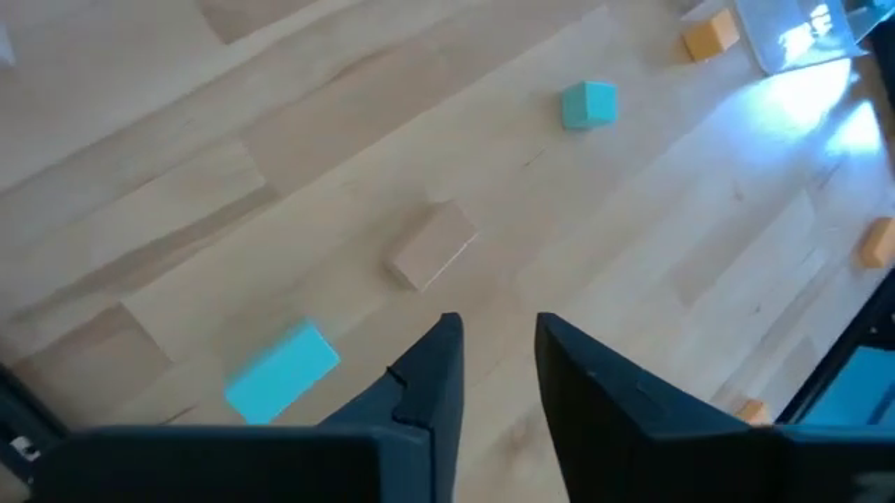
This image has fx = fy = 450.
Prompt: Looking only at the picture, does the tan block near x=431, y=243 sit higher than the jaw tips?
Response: Yes.

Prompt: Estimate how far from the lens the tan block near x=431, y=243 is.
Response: Maybe 0.325 m.

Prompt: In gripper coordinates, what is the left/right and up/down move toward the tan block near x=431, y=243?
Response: Move the gripper 0.025 m to the left and 0.048 m down.

